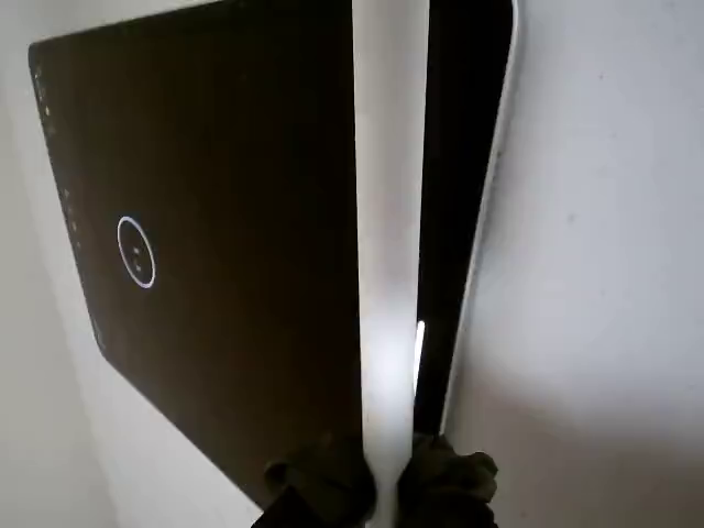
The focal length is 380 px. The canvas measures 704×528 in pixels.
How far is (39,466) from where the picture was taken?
46.2cm

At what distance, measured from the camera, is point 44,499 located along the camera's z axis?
0.471 metres

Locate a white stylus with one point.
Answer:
(389, 221)

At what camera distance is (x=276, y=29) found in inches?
3.40

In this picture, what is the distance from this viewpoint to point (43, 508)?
1.550 ft
